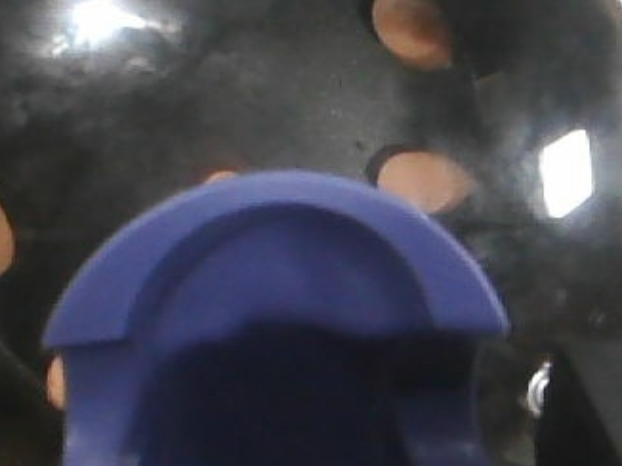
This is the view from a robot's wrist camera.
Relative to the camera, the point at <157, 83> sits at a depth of 23.8 centimetres.
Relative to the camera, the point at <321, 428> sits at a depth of 10.8 centimetres.
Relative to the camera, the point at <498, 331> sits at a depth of 10.3 centimetres.
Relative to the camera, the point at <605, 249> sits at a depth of 20.8 centimetres.
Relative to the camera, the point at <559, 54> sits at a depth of 20.2 centimetres.
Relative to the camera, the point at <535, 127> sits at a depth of 21.4 centimetres.
